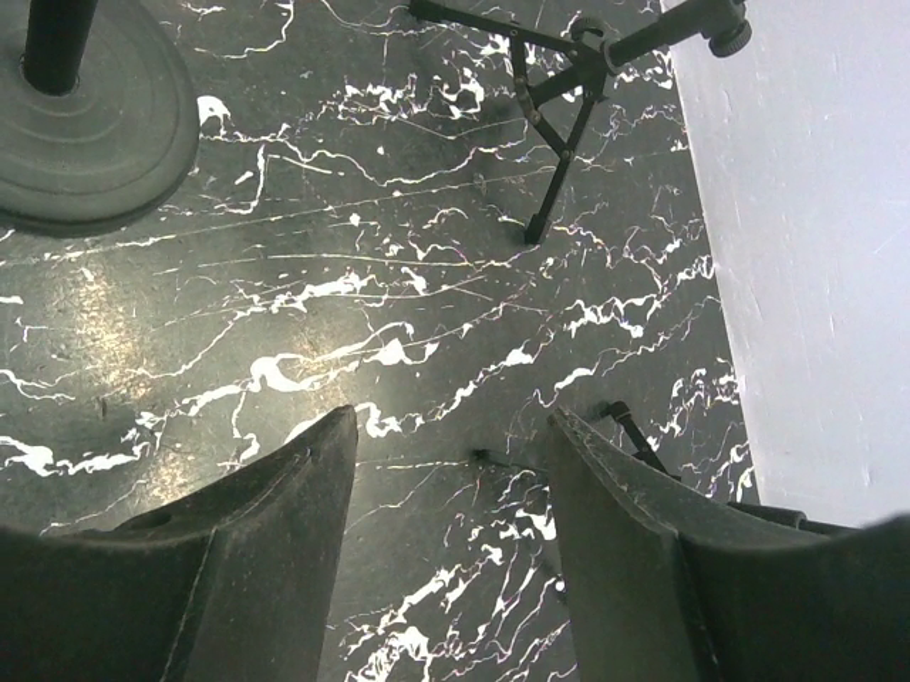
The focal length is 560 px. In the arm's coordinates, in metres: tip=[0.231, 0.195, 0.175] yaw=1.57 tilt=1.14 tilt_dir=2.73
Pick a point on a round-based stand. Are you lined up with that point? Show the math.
Round-based stand: at (95, 149)
Where the gripper would land, going straight down: (234, 417)
Offset right in the picture ≈ -0.067 m
Offset up in the picture ≈ 0.113 m
Picture right, in the arm's axes = (cos(yaw), sin(yaw)) = (cos(1.57), sin(1.57)) = (0.001, 1.000)
Picture up, in the arm's axes = (-sin(yaw), cos(yaw)) = (-1.000, 0.001)
Move = offset right * picture right + offset up * picture up = -0.067 * (0.001, 1.000) + 0.113 * (-1.000, 0.001) = (-0.113, -0.067) m
New position = tip + move = (0.231, 0.195) + (-0.113, -0.067) = (0.118, 0.128) m
Distance to move = sqrt((-0.113)^2 + (-0.067)^2) = 0.131 m
Lined up (within 0.02 m)? 0.131 >= 0.02, so no
